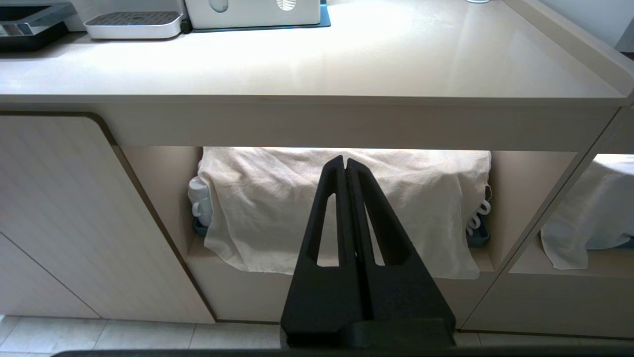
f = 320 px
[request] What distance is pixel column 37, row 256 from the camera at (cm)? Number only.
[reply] 84.8
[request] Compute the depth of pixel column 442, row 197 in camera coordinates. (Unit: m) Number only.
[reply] 0.769
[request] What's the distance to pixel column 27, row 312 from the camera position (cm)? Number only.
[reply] 114.8
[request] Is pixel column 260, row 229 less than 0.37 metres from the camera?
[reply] no
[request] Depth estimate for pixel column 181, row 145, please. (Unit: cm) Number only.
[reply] 56.5
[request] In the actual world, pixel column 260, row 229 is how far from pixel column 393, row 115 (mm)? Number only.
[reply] 500
